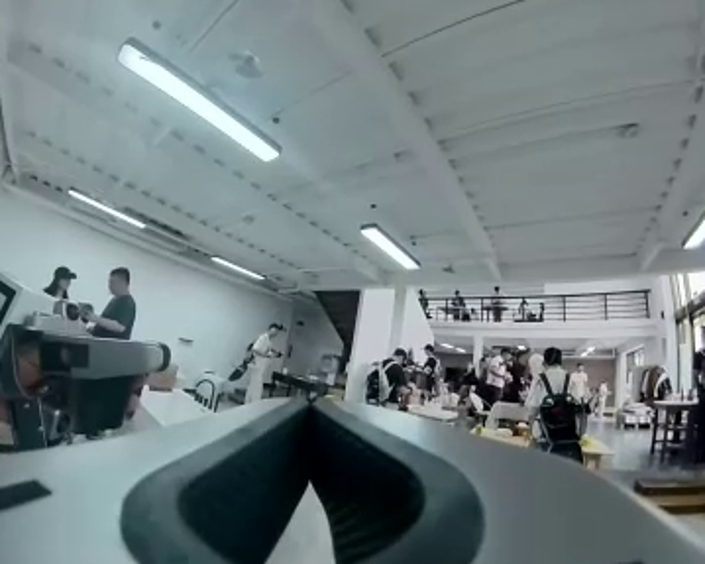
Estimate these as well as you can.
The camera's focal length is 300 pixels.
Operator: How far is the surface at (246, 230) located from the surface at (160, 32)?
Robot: 311.5 cm
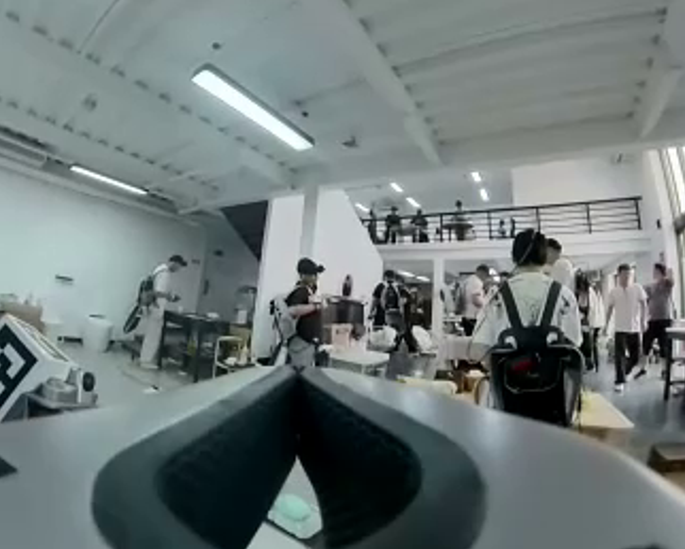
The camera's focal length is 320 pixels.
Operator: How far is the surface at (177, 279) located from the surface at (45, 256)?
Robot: 202.0 cm
